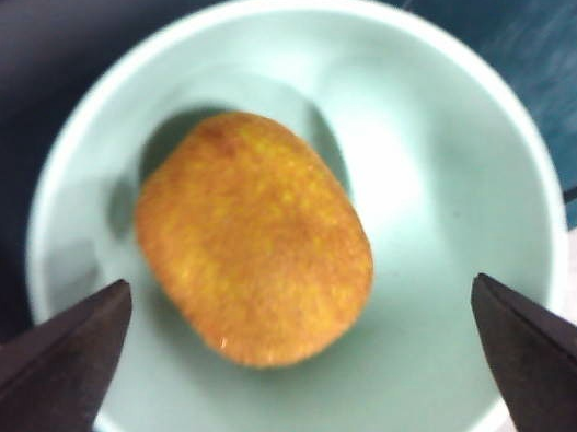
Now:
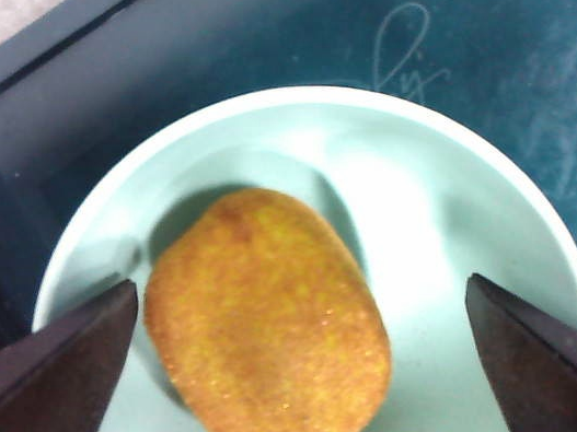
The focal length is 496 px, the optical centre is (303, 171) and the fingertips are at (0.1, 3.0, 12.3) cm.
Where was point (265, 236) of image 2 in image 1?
[248, 150]
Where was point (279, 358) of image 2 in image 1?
[271, 260]
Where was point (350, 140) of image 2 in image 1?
[340, 64]
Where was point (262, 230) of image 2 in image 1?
[245, 144]
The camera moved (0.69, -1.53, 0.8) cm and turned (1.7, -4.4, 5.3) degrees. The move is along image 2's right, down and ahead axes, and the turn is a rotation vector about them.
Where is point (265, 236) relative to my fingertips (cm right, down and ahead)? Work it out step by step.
Same point in image 1: (248, 150)
Lens distortion: small
With the camera's turn undone = (248, 150) rotated by (-1.7, 4.4, -5.3) degrees = (285, 168)
Shift in y = 168 - 236 = -68 px
Pixels from centre = 168 - 171 = -3 px
Depth = (focal length * move down - pixels from centre * move ahead) / shift = (496 * (-1.53) - (-3) * 0.8) / (-68) = (-758.88 - (-2.4)) / (-68) = -756.48 / (-68) = 11.1 cm
Right of the camera = (x - centre x) * depth / focal length = (265 - 303) * 11.1 / 496 = -0.9 cm
Down from the camera = (y - centre y) * depth / focal length = (236 - 171) * 11.1 / 496 = 1.5 cm
Offset = (right, down, depth) - fingertips = (-0.9, 1.5, 11.1) - (0.1, 3.0, 12.3) = (-1.0, -1.5, -1.2) cm
Between the fingers? no
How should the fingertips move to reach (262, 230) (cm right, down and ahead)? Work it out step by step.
Same point in image 1: (245, 144)
Lens distortion: small
With the camera's turn undone = (245, 144) rotated by (-1.7, 4.4, -5.3) degrees = (282, 163)
Shift in y = 163 - 230 = -67 px
Pixels from centre = 163 - 171 = -8 px
Depth = (focal length * move down - pixels from centre * move ahead) / shift = (496 * (-1.53) - (-8) * 0.8) / (-67) = (-758.88 - (-6.4)) / (-67) = -752.48 / (-67) = 11.2 cm
Right of the camera = (x - centre x) * depth / focal length = (262 - 303) * 11.2 / 496 = -0.9 cm
Down from the camera = (y - centre y) * depth / focal length = (230 - 171) * 11.2 / 496 = 1.3 cm
Offset = (right, down, depth) - fingertips = (-0.9, 1.3, 11.2) - (0.1, 3.0, 12.3) = (-1.0, -1.7, -1.1) cm
Between the fingers? no
